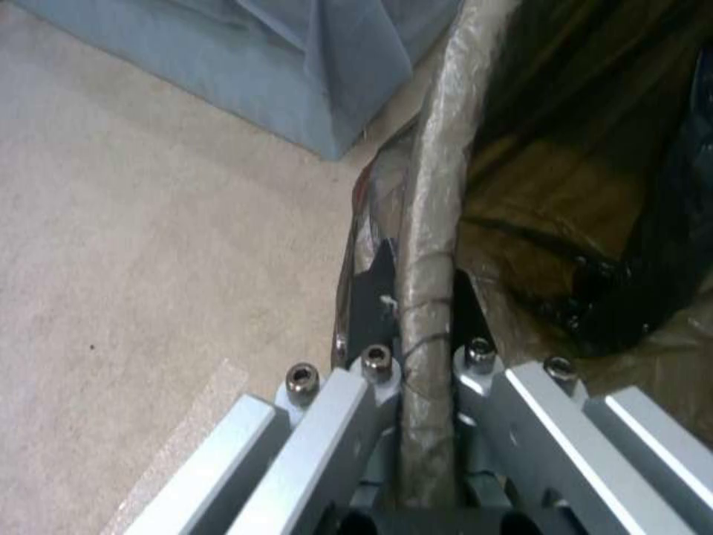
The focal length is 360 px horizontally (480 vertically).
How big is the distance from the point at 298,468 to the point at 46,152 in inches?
39.66

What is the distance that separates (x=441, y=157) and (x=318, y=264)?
48.3cm

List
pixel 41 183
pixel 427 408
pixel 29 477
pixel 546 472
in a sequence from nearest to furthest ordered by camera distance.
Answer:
1. pixel 546 472
2. pixel 427 408
3. pixel 29 477
4. pixel 41 183

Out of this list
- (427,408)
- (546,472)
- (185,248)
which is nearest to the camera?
(546,472)

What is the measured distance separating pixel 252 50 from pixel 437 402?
2.171 feet

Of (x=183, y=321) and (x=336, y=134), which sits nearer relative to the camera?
(x=183, y=321)

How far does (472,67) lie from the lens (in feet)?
0.36

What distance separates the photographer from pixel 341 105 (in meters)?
0.60

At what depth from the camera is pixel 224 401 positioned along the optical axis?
0.48 m

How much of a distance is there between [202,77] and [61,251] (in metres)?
0.37

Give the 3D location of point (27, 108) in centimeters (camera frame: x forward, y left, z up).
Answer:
(89.4, 80.6, 31.0)

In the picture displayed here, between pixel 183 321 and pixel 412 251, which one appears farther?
pixel 183 321

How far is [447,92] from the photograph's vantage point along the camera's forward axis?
109 millimetres

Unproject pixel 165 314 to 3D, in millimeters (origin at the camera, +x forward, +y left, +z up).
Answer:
(556, 289, -45)

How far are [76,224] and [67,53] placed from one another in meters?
0.61

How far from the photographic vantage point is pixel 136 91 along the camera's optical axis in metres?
0.89

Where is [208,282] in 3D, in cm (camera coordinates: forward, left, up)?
(58.0, 23.2, -0.9)

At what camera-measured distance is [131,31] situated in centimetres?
85.2

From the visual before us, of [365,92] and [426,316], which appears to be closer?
[426,316]

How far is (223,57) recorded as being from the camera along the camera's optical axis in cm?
69.7

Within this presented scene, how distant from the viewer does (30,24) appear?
1140mm

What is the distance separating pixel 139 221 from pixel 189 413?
13.09 inches

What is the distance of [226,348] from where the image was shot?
1.701 feet
